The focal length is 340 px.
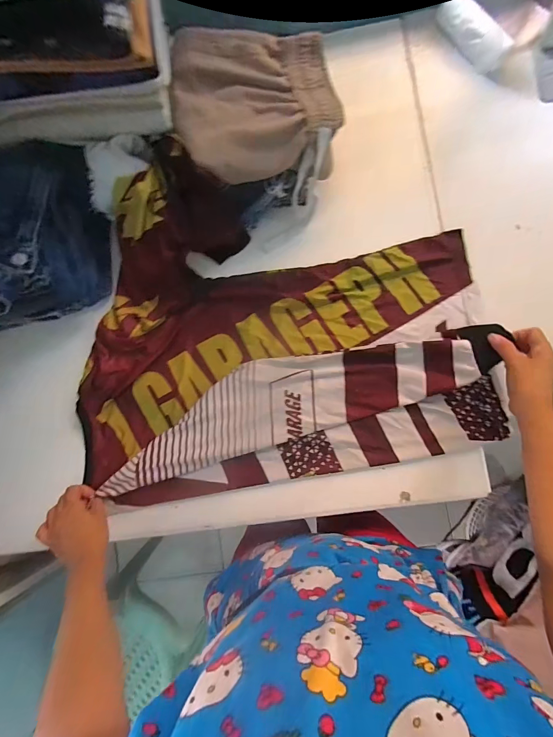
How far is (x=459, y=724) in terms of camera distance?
19.5 centimetres

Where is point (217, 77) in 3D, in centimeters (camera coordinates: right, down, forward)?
(-7.9, -38.7, 45.2)

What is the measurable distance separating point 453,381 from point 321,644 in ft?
1.247

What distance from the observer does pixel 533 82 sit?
1.768 feet

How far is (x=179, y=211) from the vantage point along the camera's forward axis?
0.489 meters

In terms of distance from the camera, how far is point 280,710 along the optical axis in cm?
21.2

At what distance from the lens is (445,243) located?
52.6 cm

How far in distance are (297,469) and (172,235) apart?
0.401m

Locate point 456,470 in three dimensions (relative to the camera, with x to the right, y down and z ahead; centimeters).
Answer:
(27.1, 15.4, 51.1)

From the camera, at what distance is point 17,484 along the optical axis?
0.570 meters

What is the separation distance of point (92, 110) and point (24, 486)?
0.581 m

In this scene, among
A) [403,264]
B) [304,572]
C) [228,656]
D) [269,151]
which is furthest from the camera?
[403,264]

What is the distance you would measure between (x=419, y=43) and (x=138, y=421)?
2.541ft

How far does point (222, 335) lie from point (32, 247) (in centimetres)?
28.1

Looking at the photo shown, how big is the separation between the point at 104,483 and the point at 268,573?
298 millimetres

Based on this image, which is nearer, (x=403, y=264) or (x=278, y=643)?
(x=278, y=643)

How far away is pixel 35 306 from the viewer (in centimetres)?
50.3

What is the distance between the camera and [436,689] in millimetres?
213

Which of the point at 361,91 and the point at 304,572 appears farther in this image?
the point at 361,91

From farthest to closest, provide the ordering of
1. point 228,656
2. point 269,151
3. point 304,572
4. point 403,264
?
point 403,264 > point 269,151 > point 304,572 > point 228,656

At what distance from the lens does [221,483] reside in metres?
0.533

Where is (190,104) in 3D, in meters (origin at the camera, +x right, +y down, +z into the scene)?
(-0.115, -0.353, 0.453)

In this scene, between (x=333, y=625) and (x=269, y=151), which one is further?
(x=269, y=151)
